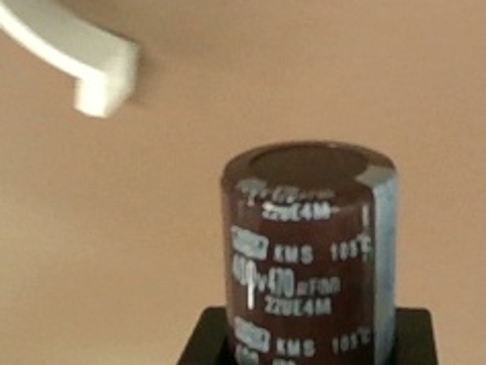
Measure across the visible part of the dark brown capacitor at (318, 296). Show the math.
Real size ≈ 2.8 cm
Opposite edges: (226, 296), (394, 296)
Apparent size = 394 - 226 = 168 px
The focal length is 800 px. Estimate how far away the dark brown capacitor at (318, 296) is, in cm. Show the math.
Distance from the camera = focal length * real size / apparent size = 800 * 2.8 / 168 = 13.3 cm
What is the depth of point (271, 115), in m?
0.334
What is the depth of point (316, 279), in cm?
12.3
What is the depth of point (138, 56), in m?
0.333
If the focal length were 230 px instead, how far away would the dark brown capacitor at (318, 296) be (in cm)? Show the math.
Distance from the camera = focal length * real size / apparent size = 230 * 2.8 / 168 = 3.8 cm
